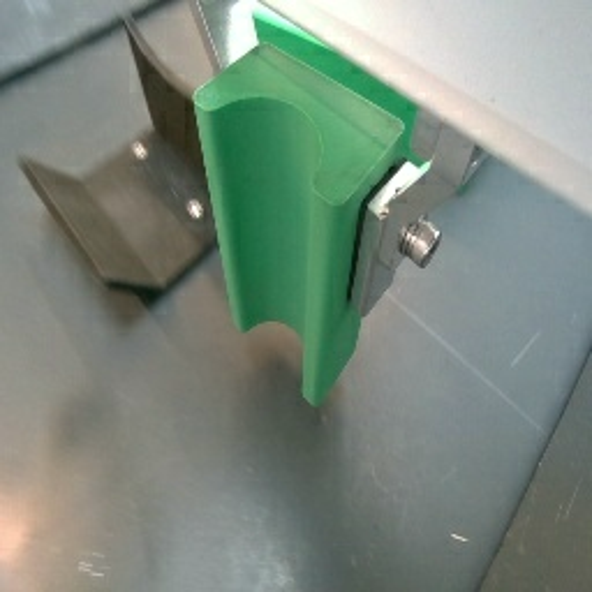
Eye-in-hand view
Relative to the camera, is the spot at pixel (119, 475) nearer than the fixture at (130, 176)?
yep
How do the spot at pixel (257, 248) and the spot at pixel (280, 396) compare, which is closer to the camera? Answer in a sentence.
The spot at pixel (257, 248) is closer to the camera.
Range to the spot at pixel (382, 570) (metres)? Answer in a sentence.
The camera is 0.163 m from the spot at pixel (382, 570).
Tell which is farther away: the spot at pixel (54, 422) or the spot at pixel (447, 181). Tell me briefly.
Probably the spot at pixel (54, 422).
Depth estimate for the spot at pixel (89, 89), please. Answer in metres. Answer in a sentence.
The camera is 0.356 m from the spot at pixel (89, 89).
